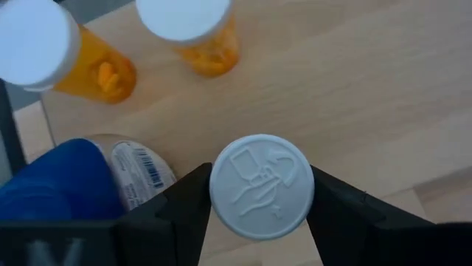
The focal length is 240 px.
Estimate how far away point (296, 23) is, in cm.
16.6
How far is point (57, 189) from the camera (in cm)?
8.6
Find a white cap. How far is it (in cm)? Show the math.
Position in the image: (261, 177)
Endpoints: (261, 134), (261, 239)
Size in the image = 239 − 134 = 105 px
Real size ≈ 3.6 cm
Distance from the camera = focal length × real size / size in the image = 240 × 3.6 / 105 = 8.2 cm
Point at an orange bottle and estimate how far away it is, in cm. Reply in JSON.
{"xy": [60, 59], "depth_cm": 11.3}
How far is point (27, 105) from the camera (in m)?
0.190
